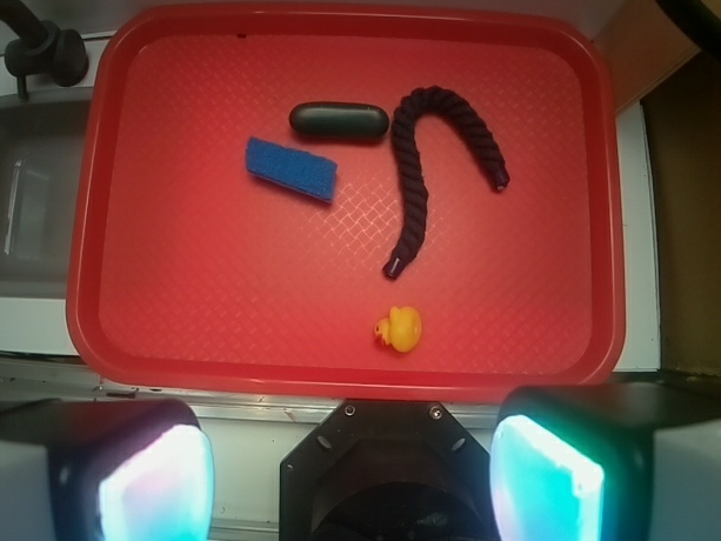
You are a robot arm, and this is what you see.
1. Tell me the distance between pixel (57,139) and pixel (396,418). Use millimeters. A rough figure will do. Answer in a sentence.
That's roughly 353 mm.
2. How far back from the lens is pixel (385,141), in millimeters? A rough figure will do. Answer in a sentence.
The depth is 301 mm.
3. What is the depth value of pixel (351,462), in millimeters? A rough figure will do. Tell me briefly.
238 mm or so.
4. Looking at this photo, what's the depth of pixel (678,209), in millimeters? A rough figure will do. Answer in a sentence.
The camera is 287 mm from pixel (678,209).
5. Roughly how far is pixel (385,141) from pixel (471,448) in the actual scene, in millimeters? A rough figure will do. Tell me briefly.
roughly 231 mm
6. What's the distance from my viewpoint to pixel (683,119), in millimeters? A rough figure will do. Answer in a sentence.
It's roughly 277 mm from the lens.
